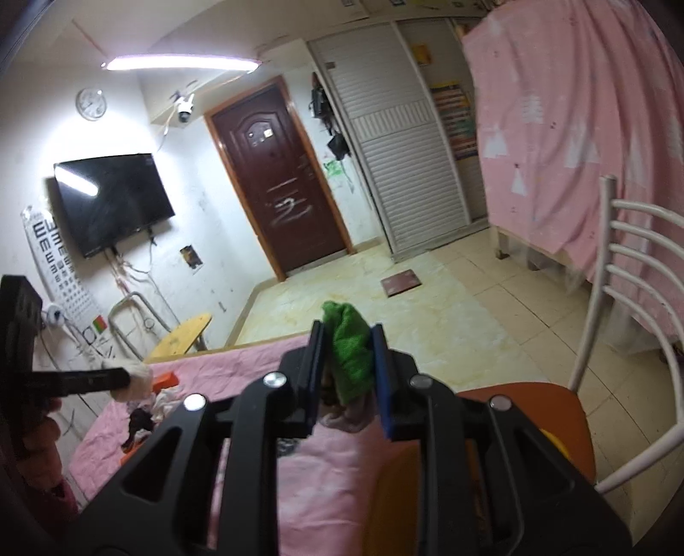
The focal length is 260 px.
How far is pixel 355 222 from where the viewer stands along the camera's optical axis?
271.3cm

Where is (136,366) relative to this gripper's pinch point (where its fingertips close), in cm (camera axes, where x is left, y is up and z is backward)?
(19.2, -5.1, -4.0)

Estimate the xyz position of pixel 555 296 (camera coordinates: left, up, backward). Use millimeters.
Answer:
(-1136, -144, -1092)

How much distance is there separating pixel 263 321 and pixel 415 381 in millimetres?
2287

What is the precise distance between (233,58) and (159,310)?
1688 mm

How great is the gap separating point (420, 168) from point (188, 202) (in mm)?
2025

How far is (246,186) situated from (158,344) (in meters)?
1.916

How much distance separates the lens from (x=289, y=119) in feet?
7.610

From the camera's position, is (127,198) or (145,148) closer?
(127,198)

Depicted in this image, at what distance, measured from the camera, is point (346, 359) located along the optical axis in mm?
101

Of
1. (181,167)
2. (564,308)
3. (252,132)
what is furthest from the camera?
(252,132)

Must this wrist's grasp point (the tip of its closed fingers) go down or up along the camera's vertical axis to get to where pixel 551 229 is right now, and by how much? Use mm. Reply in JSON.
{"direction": "up", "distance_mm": 238}

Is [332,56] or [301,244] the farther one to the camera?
[301,244]

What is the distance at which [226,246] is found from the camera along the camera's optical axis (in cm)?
252.8

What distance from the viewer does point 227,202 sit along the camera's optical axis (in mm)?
2518

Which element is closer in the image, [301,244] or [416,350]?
[416,350]

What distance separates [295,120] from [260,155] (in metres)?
0.511

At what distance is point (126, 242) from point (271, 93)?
2010mm

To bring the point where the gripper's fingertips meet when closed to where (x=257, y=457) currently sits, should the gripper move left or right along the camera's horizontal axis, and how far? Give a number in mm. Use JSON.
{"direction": "left", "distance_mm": 22}

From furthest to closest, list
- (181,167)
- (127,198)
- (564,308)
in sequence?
(181,167)
(127,198)
(564,308)

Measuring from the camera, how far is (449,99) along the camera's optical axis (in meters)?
1.768

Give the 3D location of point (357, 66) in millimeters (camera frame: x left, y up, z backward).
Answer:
(-82, 1588, -1600)

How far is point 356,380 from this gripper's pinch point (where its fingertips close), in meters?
0.032

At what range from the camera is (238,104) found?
2180 mm

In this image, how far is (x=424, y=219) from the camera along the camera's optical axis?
2107 millimetres

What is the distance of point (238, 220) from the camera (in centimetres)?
260.6

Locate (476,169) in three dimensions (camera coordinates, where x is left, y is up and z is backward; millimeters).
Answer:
(-1148, 885, -2000)
